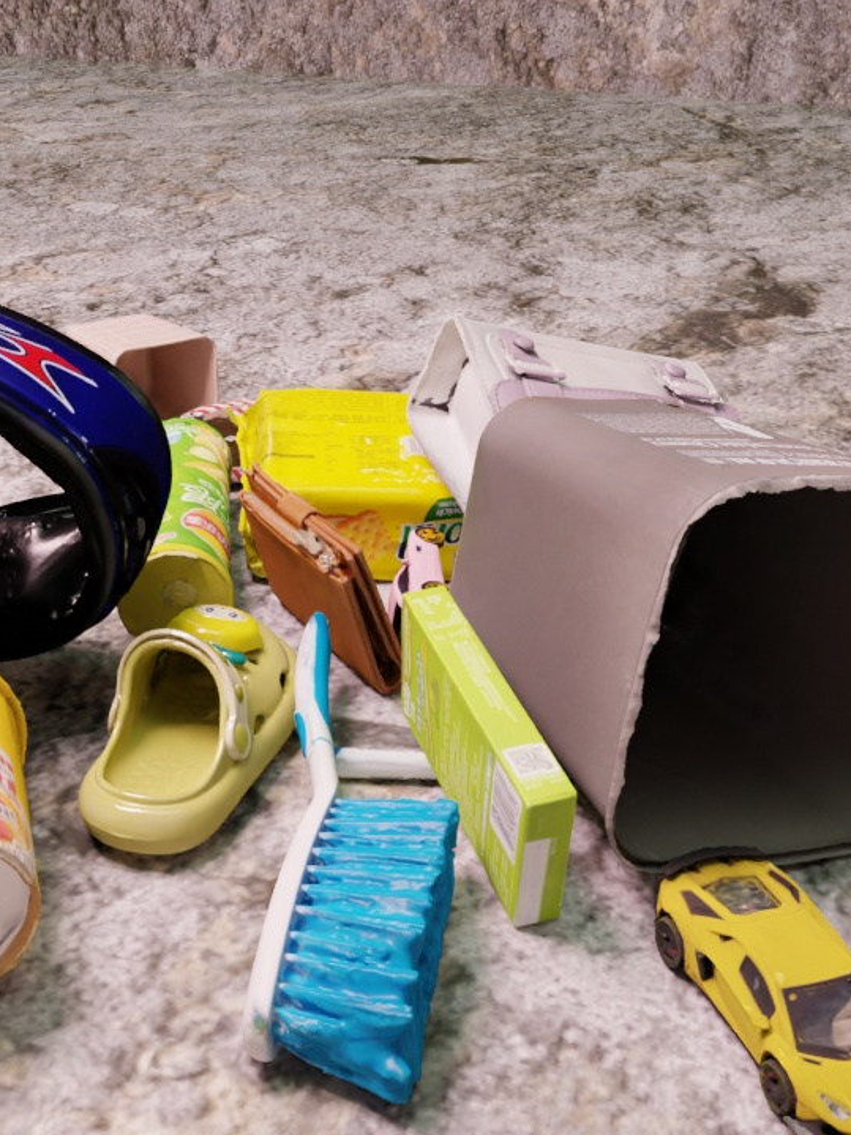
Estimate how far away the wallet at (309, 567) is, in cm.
86.0
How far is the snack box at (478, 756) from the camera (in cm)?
70.3
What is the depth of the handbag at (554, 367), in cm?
92.4
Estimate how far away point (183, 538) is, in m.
0.918
